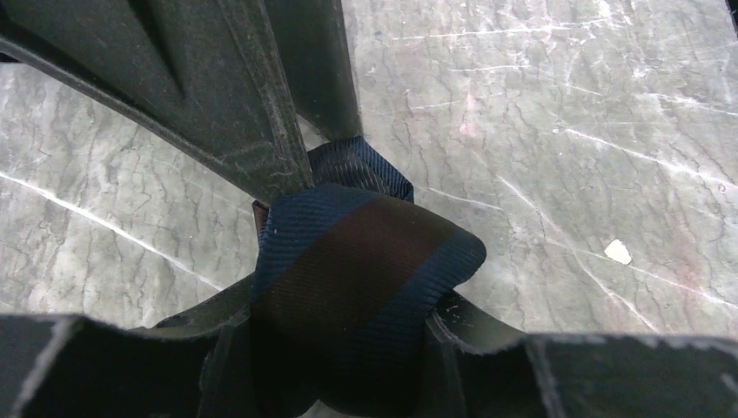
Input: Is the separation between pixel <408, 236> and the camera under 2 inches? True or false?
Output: False.
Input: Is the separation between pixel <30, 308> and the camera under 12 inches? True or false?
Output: True.
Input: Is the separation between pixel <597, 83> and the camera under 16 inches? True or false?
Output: True.
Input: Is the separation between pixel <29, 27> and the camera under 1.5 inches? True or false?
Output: False.
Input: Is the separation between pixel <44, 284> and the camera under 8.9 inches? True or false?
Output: True.
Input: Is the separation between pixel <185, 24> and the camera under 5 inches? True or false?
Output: True.
